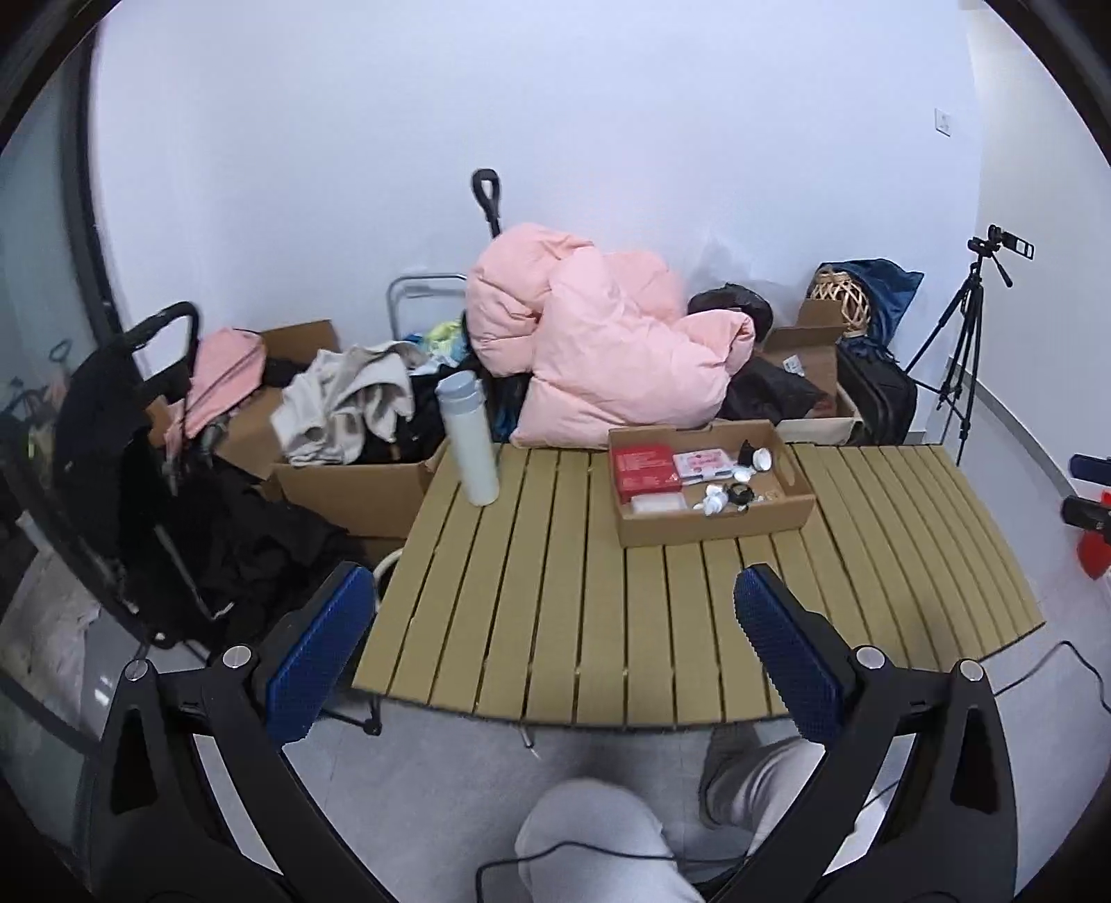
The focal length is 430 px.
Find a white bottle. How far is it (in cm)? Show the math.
Location: (469, 439)
Opposite edges: (449, 444), (490, 434)
Apparent size = sqrt((490 - 449)**2 + (444 - 434)**2) = 42 px
Actual size ~ 6.5 cm
Distance from the camera = focal length * actual size / apparent size = 430 * 6.5 / 42 = 66.5 cm
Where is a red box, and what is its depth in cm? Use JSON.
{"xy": [641, 467], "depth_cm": 69.6}
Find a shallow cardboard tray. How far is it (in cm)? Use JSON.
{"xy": [722, 527], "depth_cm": 58.6}
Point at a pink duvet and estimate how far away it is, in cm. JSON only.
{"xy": [596, 341], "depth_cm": 71.7}
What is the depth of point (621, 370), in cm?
71.8
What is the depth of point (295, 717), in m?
0.061
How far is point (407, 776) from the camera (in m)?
0.694
